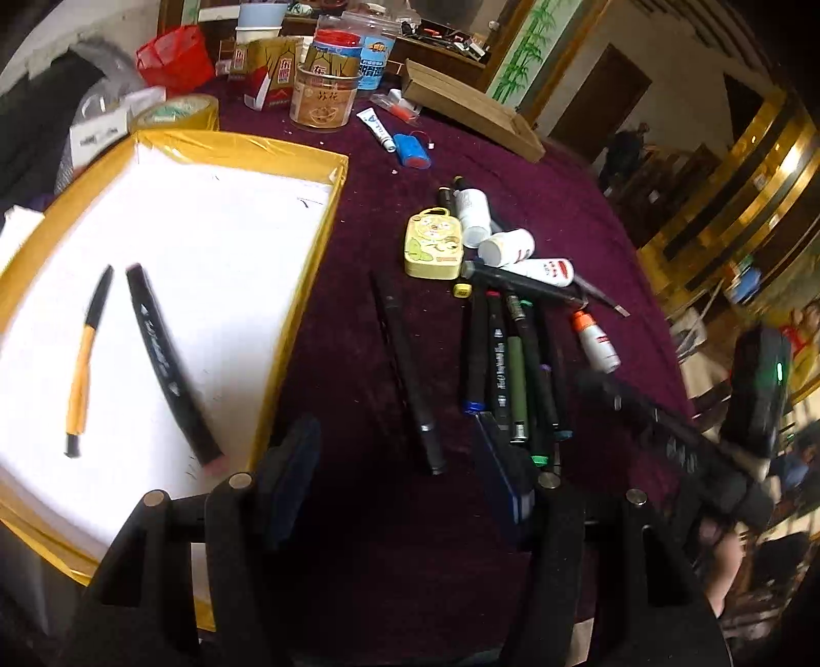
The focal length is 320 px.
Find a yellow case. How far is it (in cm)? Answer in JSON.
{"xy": [433, 247], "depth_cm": 24.6}
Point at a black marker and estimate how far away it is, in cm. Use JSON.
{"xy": [164, 359], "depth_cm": 13.5}
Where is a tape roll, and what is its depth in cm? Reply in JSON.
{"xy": [175, 113], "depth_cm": 22.6}
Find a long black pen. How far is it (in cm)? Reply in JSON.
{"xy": [405, 370], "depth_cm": 19.9}
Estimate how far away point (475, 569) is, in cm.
15.2
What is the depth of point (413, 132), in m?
0.411
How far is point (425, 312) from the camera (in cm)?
23.9
